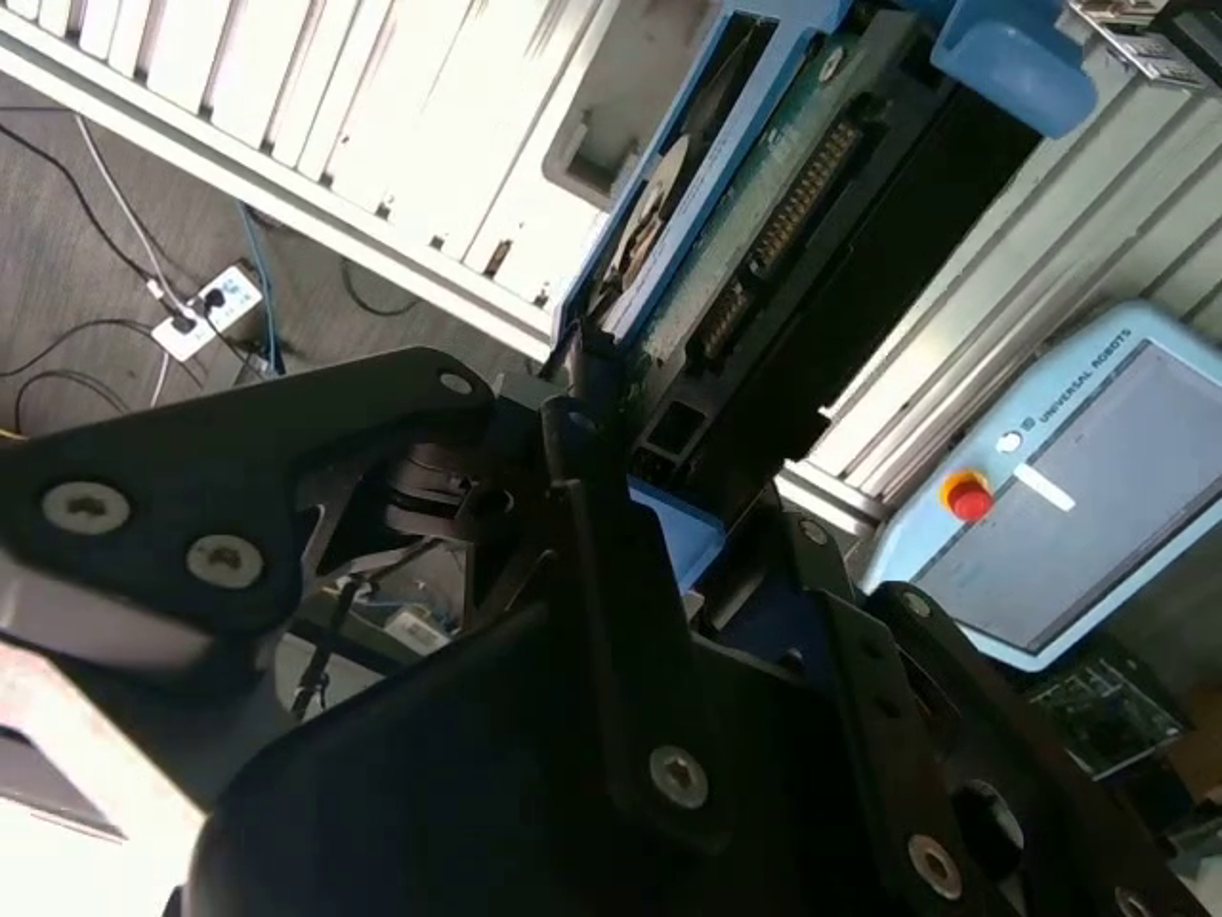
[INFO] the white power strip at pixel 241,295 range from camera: 139 cm
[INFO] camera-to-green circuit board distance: 11 cm
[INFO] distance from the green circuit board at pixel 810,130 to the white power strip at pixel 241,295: 148 cm
